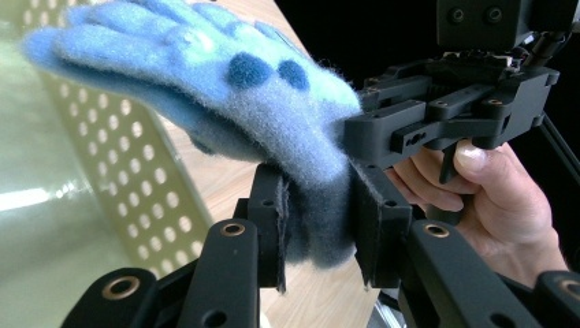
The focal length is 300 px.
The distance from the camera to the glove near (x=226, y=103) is 3.3 in.
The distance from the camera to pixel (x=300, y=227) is 3.8 in.
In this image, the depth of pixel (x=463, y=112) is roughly 5.2 in.
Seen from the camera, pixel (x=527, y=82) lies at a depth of 5.2 in.
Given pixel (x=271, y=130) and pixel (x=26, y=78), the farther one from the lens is pixel (x=26, y=78).
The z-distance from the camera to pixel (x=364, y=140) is 3.8 in.
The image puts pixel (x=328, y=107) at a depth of 4.0 in.
